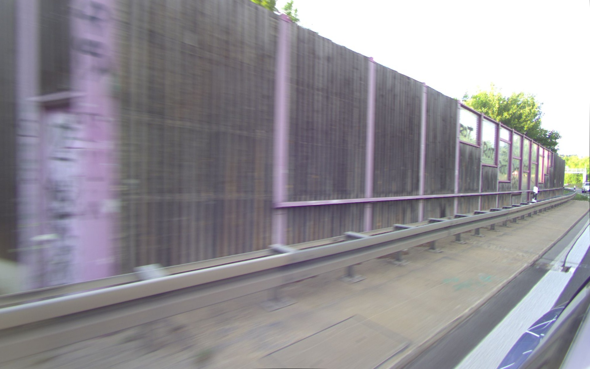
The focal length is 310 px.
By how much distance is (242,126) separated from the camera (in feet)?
11.7

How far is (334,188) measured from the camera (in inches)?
184

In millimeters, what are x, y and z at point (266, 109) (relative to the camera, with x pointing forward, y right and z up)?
(3826, -307, 860)

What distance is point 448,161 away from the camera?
7.53 meters

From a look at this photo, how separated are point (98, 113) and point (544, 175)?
71.3ft

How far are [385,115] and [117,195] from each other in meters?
4.56

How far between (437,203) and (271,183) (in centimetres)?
489

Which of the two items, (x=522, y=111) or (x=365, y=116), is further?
(x=522, y=111)

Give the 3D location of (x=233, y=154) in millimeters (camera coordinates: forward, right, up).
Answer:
(3517, -664, 293)

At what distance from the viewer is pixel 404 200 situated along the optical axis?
6085mm

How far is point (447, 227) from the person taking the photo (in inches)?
222

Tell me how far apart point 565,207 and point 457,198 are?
548 inches

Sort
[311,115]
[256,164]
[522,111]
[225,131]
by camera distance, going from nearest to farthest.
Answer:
1. [225,131]
2. [256,164]
3. [311,115]
4. [522,111]

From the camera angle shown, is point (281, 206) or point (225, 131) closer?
point (225, 131)

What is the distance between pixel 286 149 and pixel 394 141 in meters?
2.66

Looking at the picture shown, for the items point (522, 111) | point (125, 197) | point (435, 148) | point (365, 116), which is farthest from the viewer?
point (522, 111)

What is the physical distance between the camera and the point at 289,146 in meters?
4.10

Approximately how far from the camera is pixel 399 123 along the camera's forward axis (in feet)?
19.3

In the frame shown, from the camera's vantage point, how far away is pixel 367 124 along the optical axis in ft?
16.9

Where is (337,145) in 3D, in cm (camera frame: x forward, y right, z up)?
(471, 71, 53)

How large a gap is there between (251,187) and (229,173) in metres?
0.38

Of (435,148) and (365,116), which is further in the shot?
(435,148)

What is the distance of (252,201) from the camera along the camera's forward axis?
374 centimetres
